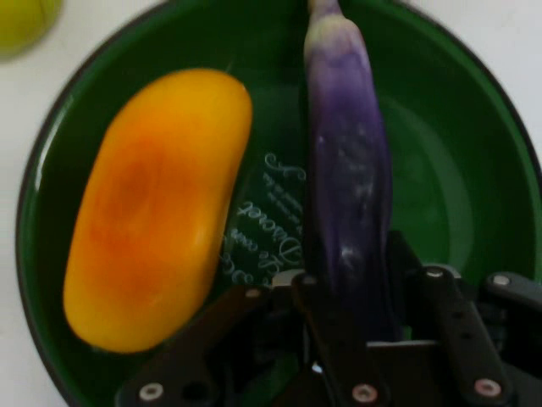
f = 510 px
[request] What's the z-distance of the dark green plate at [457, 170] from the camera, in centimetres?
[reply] 23.5
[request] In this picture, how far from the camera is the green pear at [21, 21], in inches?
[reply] 8.8
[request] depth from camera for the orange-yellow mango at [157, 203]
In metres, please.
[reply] 0.195
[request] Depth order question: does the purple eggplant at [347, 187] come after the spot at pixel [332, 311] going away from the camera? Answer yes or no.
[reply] Yes
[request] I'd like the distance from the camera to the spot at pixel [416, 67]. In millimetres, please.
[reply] 231
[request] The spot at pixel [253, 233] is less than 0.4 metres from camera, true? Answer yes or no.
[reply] Yes
